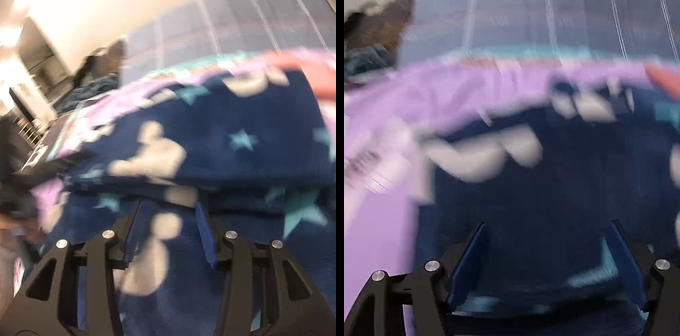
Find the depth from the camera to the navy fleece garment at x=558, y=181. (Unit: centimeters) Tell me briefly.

14.3 centimeters from the camera.

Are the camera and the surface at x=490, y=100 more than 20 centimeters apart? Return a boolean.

true

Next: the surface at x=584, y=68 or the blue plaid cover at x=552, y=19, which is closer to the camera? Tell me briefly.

The surface at x=584, y=68 is closest.

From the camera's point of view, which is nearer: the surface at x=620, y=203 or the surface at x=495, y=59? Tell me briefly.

The surface at x=620, y=203, I think.

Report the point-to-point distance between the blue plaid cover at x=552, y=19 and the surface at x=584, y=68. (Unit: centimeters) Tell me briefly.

Straight line: 30.6 centimeters.

